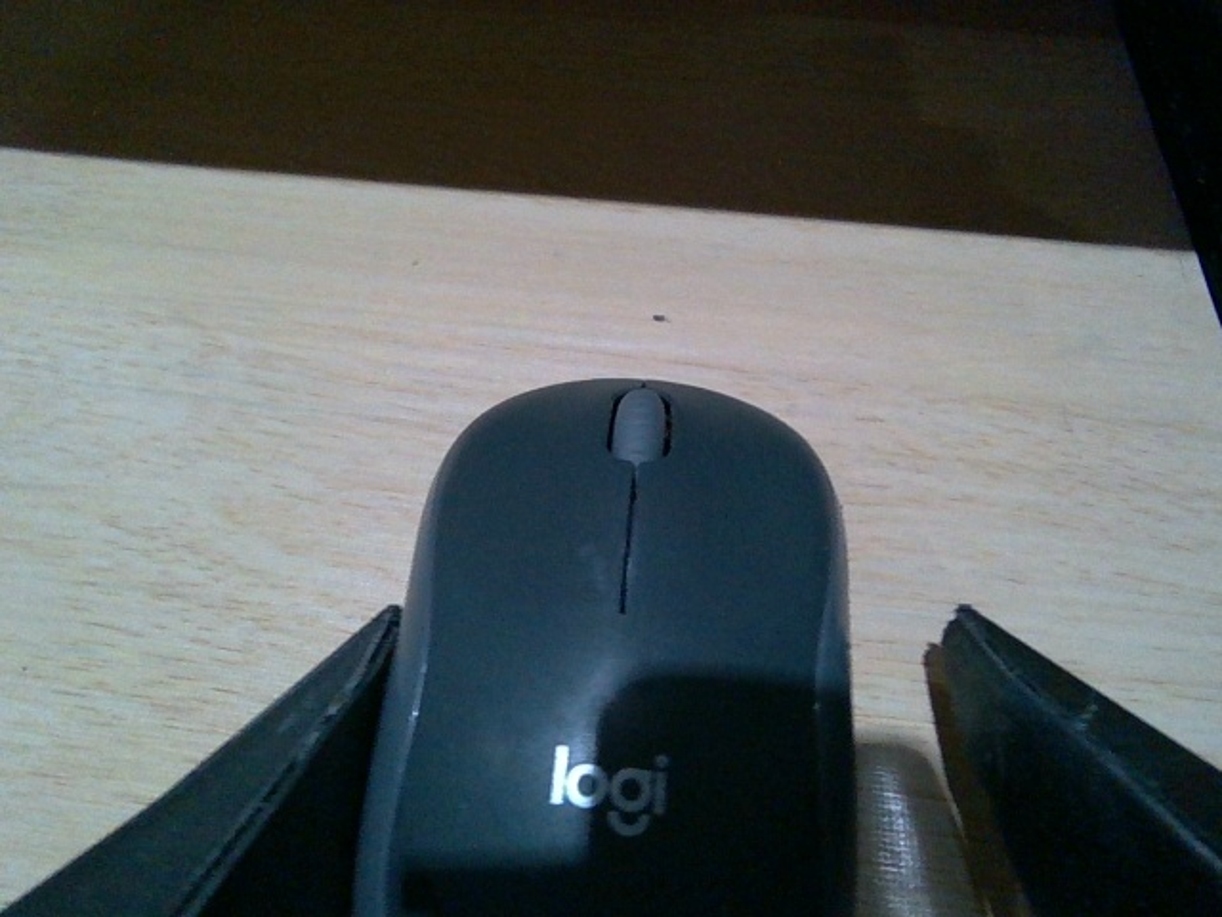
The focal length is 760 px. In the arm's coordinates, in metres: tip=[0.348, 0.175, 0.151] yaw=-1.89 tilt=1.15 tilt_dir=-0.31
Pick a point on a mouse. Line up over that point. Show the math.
Mouse: at (632, 633)
Spot straight below the gripper: (671, 638)
Error right in the image ≈ -0.005 m
Error up in the image ≈ -0.006 m
Image right, in the arm's axes = (cos(yaw), sin(yaw)) = (cos(-1.89), sin(-1.89)) = (-0.314, -0.949)
Image up, in the arm's axes = (-sin(yaw), cos(yaw)) = (0.949, -0.314)
Move = error right × image right + error up × image up = -0.005 × (-0.314, -0.949) + (-0.006) × (0.949, -0.314) = (-0.004, 0.007) m
New position = tip + move = (0.348, 0.175) + (-0.004, 0.007) = (0.344, 0.182) m
Distance to move = √((-0.004)² + 0.007²) = 0.008 m
Lined up before moving (within 0.02 m)? 0.008 < 0.02, so yes
